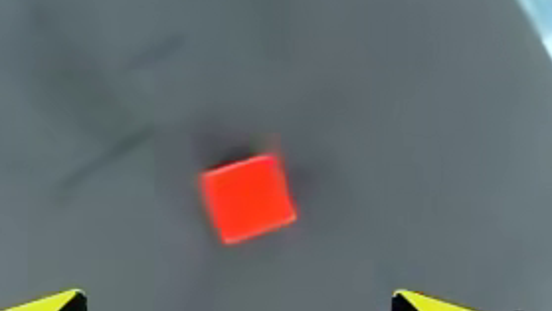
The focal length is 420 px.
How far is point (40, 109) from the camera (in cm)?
17.8
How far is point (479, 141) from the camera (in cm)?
22.7
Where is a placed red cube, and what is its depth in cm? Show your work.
Position in the image: (244, 193)
Edges: (208, 212), (285, 186)
Size in the image = sqrt((285 - 208)**2 + (212 - 186)**2) = 81 px
Actual size ~ 3.2 cm
Distance = focal length * actual size / size in the image = 420 * 3.2 / 81 = 16.6 cm
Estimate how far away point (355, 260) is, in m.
0.202
